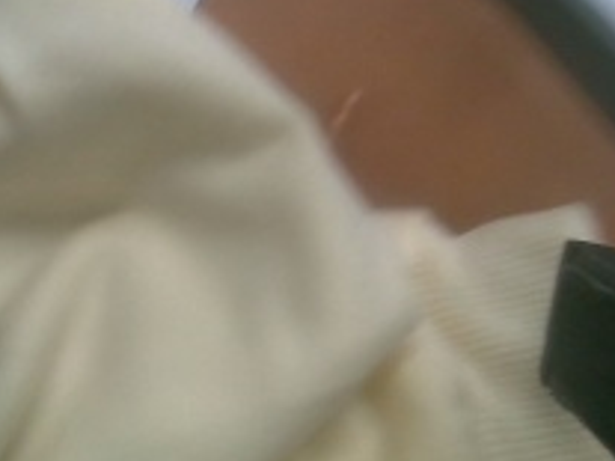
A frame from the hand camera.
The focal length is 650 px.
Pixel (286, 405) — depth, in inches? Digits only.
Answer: 3.3
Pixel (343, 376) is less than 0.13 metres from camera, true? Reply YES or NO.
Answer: YES.
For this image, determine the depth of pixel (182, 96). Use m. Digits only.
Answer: 0.094
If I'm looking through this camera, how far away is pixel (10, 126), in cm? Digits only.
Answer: 9.2
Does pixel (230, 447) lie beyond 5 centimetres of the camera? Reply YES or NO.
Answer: YES.
